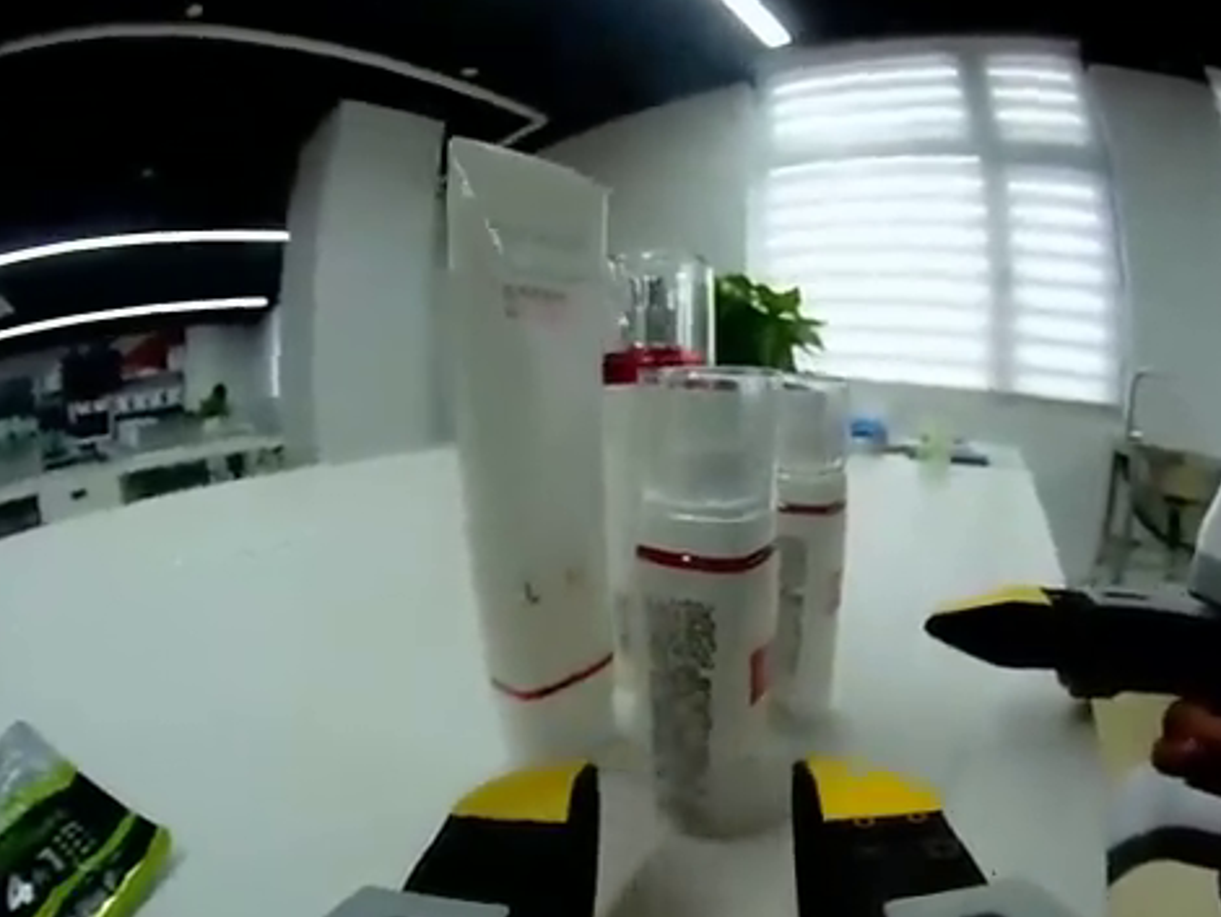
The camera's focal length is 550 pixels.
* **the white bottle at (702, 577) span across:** 3.2 centimeters
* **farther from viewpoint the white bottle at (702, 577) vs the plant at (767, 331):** the plant
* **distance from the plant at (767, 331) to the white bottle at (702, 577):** 88.6 centimeters
